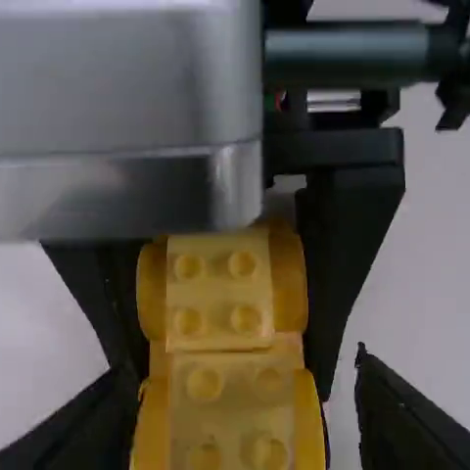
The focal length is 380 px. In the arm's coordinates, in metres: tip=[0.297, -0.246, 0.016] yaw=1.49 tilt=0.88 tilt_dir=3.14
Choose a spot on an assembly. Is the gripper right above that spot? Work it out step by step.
Assembly: pixel (224, 295)
Going straight down, the gripper lands at: (249, 379)
Gap right in the image ~ -0.006 m
Gap up in the image ~ 0.022 m
Image right, in the arm's axes = (cos(yaw), sin(yaw)) = (cos(1.49), sin(1.49)) = (0.081, 0.997)
Image up, in the arm's axes = (-sin(yaw), cos(yaw)) = (-0.997, 0.081)
Move = gap right * image right + gap up * image up = -0.006 * (0.081, 0.997) + 0.022 * (-0.997, 0.081) = (-0.022, -0.004) m
Target = tip + move = (0.297, -0.246) + (-0.022, -0.004) = (0.275, -0.250) m
Distance to move = sqrt((-0.022)**2 + (-0.004)**2) = 0.022 m
Lined up (within 0.02 m)? 0.022 >= 0.02, so no
